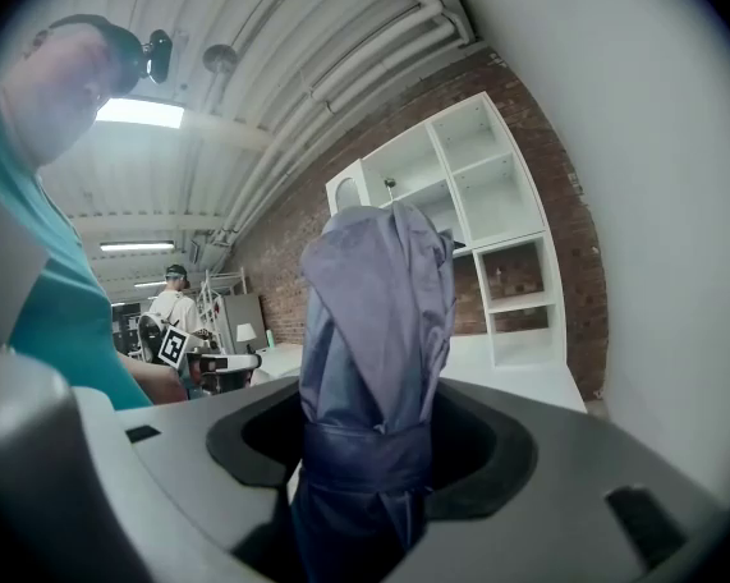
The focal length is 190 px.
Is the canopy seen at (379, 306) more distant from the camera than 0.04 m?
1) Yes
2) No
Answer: 1
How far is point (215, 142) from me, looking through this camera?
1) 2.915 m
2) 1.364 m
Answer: 2
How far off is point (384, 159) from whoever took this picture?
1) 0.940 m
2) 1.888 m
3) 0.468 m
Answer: 1
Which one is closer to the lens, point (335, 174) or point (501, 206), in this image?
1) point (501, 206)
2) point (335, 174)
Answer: 1
